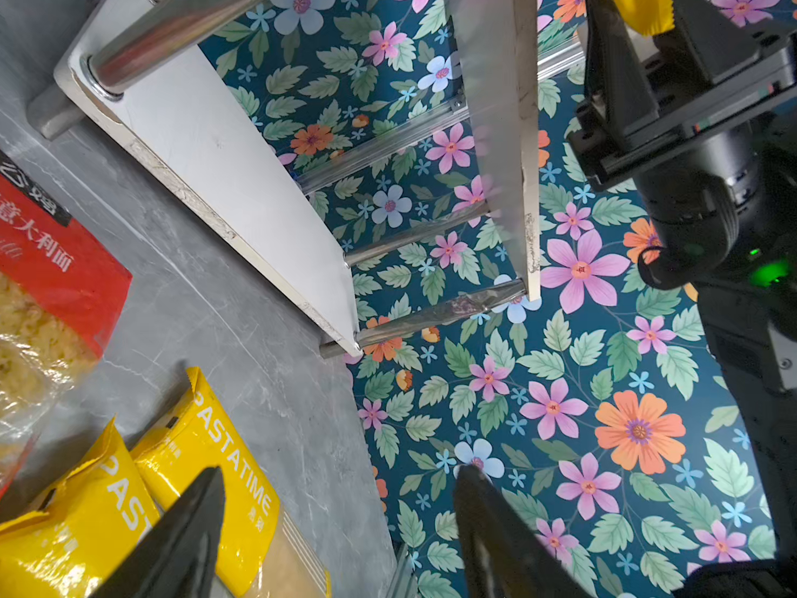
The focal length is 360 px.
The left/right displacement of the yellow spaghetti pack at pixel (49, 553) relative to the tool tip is 14 centimeters to the left.
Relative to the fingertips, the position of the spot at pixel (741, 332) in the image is higher.
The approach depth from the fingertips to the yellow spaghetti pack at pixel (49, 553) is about 4 centimeters.
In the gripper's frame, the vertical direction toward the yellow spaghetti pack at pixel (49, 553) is down.
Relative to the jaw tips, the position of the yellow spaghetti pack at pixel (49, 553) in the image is lower.
